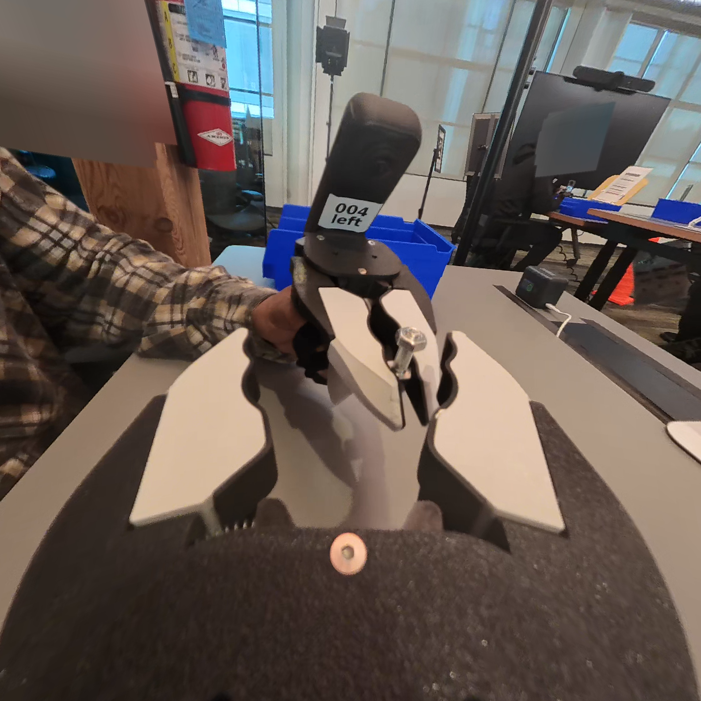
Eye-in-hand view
1. So how far away from us is the bolt located at (408, 352) in this picture?
A) 93mm
B) 145mm
B) 145mm
2. Which one is farther, camera-wise: point (136, 184) or point (350, 349)?
A) point (136, 184)
B) point (350, 349)
A) point (136, 184)
3. Tell me: point (617, 309) or point (699, 248), which is nearer the camera?
A) point (617, 309)
B) point (699, 248)
B) point (699, 248)
